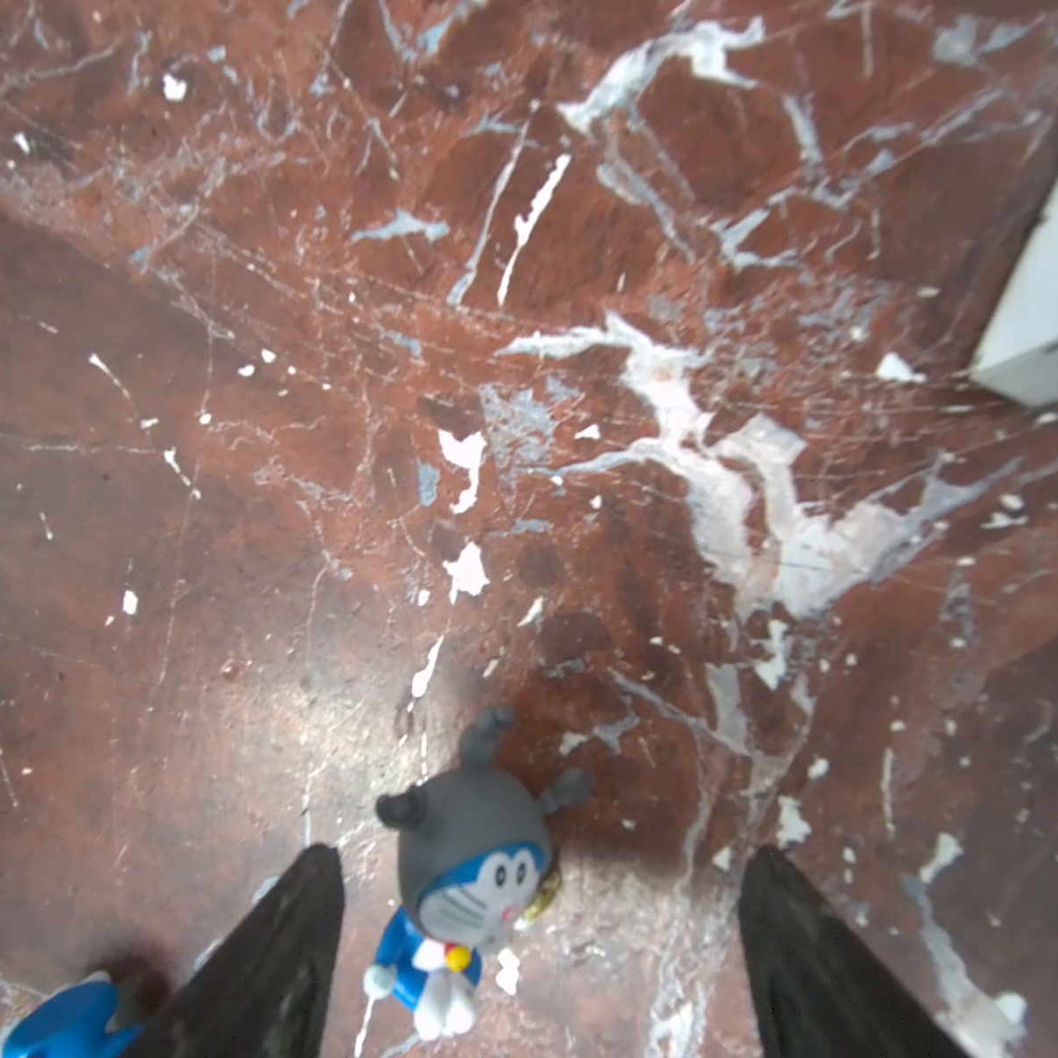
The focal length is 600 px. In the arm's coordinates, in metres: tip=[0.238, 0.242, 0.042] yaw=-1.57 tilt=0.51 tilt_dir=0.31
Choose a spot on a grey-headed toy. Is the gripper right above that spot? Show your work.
Grey-headed toy: pixel (470, 860)
Where the gripper would land: (535, 848)
Gap right in the image ≈ -0.010 m
Gap up in the image ≈ 0.000 m
Image right, in the arm's axes = (cos(yaw), sin(yaw)) = (cos(-1.57), sin(-1.57)) = (0.001, -1.000)
Image up, in the arm's axes = (-sin(yaw), cos(yaw)) = (1.000, 0.001)
Move = gap right × image right + gap up × image up = -0.010 × (0.001, -1.000) + 0.000 × (1.000, 0.001) = (0.000, 0.010) m
Target = tip + move = (0.238, 0.242) + (0.000, 0.010) = (0.238, 0.252) m
Distance to move = √(0.000² + 0.010²) = 0.010 m
Lined up (within 0.02 m)? 0.010 < 0.02, so yes
